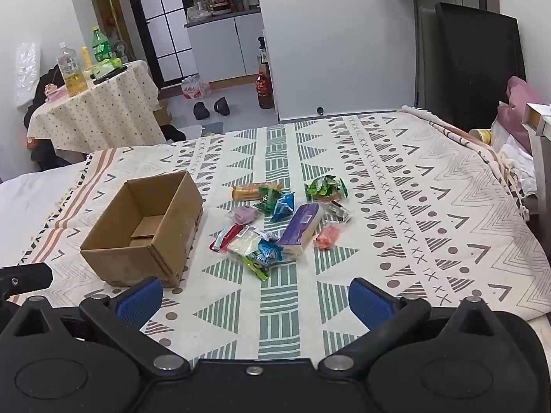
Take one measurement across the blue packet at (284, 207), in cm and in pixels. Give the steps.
Physical size ≈ 5.1 cm
Edges: (280, 220), (289, 193)
Apparent size = √((289 − 280)² + (220 − 193)²) = 28 px
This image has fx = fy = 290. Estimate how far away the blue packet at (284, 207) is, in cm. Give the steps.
Depth = focal length × physical size ÷ apparent size = 290 × 5.1 ÷ 28 = 52.8 cm
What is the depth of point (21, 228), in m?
0.699
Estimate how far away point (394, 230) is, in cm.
44.1
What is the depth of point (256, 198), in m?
0.578
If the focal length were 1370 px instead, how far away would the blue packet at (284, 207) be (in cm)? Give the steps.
Depth = focal length × physical size ÷ apparent size = 1370 × 5.1 ÷ 28 = 249.5 cm
